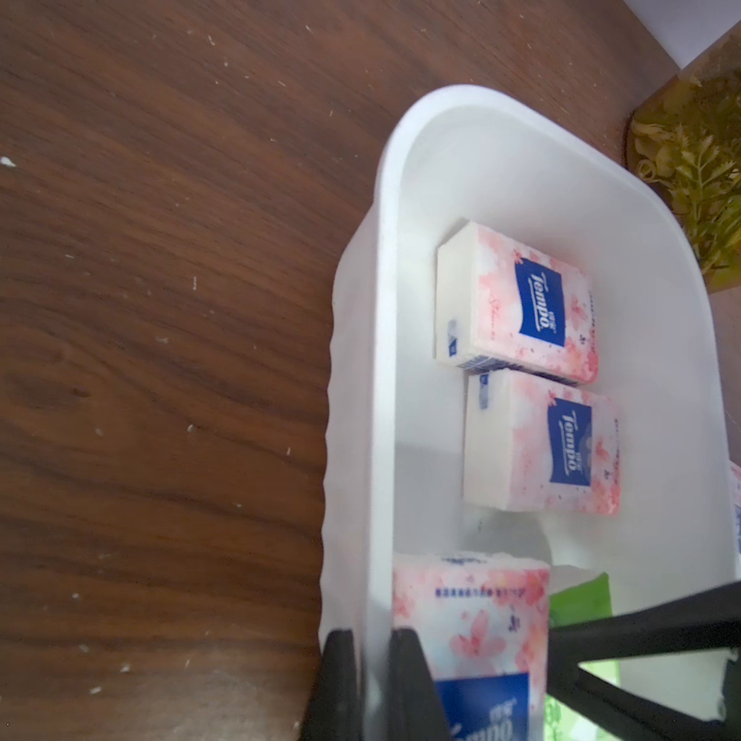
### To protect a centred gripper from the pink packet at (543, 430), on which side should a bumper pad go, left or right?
Right

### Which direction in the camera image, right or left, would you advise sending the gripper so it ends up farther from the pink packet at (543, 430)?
Left

